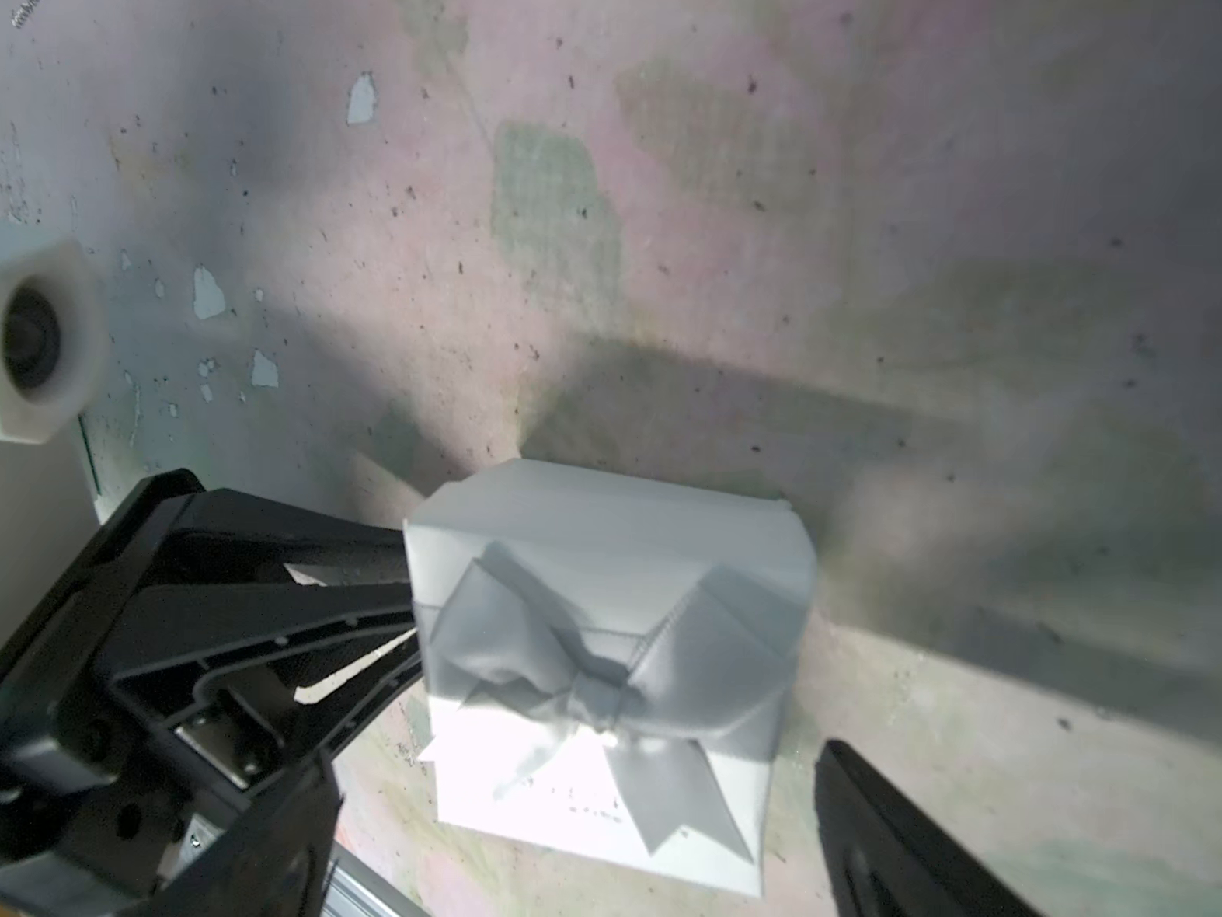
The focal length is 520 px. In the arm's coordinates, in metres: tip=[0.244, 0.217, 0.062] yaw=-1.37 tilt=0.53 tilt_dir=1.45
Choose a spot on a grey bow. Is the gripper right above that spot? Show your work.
Grey bow: at (599, 702)
Spot straight below the gripper: (578, 748)
Offset right in the picture ≈ 0.004 m
Offset up in the picture ≈ 0.011 m
Picture right, in the arm's axes = (cos(yaw), sin(yaw)) = (cos(-1.37), sin(-1.37)) = (0.199, -0.980)
Picture up, in the arm's axes = (-sin(yaw), cos(yaw)) = (0.980, 0.199)
Move = offset right × picture right + offset up × picture up = 0.004 × (0.199, -0.980) + 0.011 × (0.980, 0.199) = (0.012, -0.002) m
Goal = tip + move = (0.244, 0.217) + (0.012, -0.002) = (0.256, 0.215) m
Distance to move = √(0.012² + (-0.002)²) = 0.012 m
Lined up (within 0.02 m)? 0.012 < 0.02, so yes
